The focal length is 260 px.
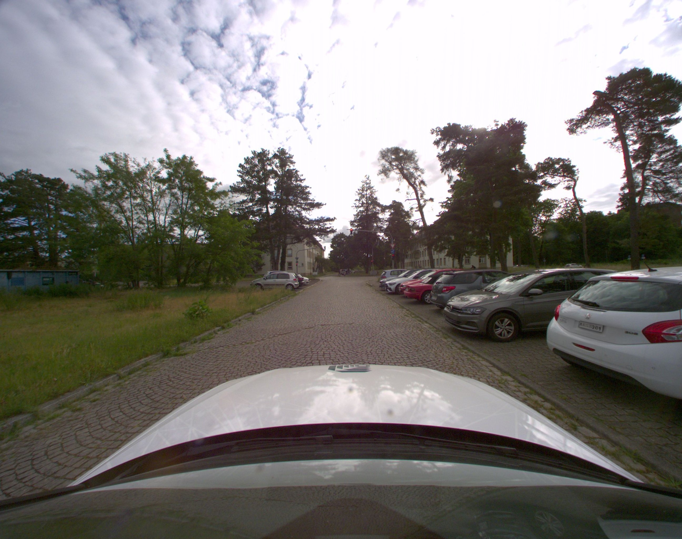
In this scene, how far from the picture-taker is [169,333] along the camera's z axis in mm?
6084

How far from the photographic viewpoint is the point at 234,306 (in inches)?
383

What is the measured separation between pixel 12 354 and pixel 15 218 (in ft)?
175

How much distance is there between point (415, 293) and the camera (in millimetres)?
11001

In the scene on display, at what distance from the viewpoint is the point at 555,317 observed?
383 centimetres

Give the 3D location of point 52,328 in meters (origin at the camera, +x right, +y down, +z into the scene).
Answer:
(-8.78, 1.78, 7.63)

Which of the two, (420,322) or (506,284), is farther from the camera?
(420,322)

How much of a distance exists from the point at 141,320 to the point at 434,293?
9811 mm

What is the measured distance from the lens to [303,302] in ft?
40.6

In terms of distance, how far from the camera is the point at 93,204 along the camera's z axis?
1660cm

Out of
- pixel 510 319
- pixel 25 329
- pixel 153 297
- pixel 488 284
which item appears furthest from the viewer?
pixel 153 297

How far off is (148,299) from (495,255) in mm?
35040

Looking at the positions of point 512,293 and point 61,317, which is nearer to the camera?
point 512,293

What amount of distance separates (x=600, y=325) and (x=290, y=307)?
984 centimetres

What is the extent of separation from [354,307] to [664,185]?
56.6 m

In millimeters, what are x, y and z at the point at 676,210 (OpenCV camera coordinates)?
(52275, -8969, 40292)

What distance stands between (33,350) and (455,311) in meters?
8.64

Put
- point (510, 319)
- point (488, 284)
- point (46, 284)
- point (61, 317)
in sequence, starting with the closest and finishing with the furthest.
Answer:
1. point (510, 319)
2. point (488, 284)
3. point (61, 317)
4. point (46, 284)

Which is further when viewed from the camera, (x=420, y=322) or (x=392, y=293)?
(x=392, y=293)

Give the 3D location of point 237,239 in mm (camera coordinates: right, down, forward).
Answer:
(-7737, -2025, 18272)

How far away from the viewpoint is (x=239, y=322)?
27.7 feet

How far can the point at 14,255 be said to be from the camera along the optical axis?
35057mm

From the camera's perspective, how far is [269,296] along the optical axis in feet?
47.8
